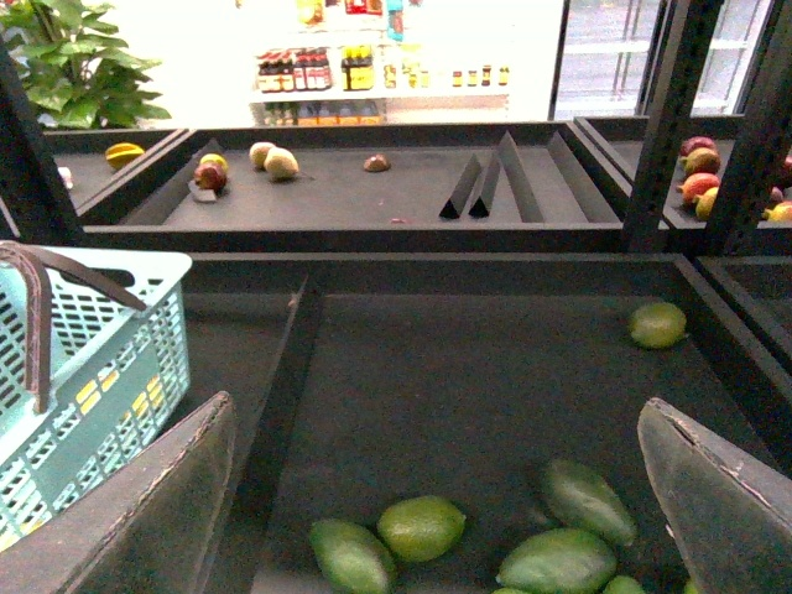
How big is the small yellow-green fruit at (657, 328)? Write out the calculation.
Physical span ≈ 7.2 cm
Edges: (657, 302), (657, 348)
Span in pixels = 348 − 302 = 46 px
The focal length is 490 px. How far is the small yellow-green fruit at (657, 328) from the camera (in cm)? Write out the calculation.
Depth = focal length × physical span / span in pixels = 490 × 7.2 / 46 = 76.7 cm
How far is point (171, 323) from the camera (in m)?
0.576
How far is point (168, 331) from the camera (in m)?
0.573
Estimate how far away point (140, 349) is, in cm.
51.5
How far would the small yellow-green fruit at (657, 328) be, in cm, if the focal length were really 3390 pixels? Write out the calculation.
Depth = focal length × physical span / span in pixels = 3390 × 7.2 / 46 = 530.6 cm
